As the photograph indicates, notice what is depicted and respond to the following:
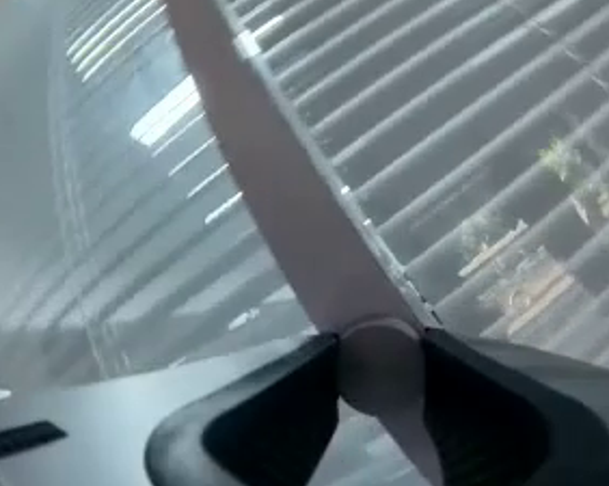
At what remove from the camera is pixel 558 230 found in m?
0.107

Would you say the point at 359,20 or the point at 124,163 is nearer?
the point at 359,20

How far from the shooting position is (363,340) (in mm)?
115

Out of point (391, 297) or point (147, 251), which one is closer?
point (391, 297)

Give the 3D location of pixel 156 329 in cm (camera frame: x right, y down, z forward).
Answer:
(-8.6, 5.1, 19.0)

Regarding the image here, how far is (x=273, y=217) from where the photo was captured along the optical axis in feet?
0.439

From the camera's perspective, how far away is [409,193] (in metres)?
0.132

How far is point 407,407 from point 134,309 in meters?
0.163

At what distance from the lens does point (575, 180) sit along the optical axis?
10.5 centimetres

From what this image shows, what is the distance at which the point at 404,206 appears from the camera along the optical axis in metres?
0.132

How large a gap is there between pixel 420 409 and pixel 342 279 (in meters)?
0.056

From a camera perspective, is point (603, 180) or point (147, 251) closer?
point (603, 180)

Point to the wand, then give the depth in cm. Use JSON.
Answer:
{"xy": [251, 117], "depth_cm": 14.0}

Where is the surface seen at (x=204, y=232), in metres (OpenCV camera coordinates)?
(-0.055, -0.005, 0.181)

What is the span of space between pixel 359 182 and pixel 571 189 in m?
0.092

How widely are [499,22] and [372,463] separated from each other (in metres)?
0.219

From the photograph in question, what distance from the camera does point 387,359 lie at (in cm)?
11.4

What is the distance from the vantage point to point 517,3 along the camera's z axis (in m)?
0.117
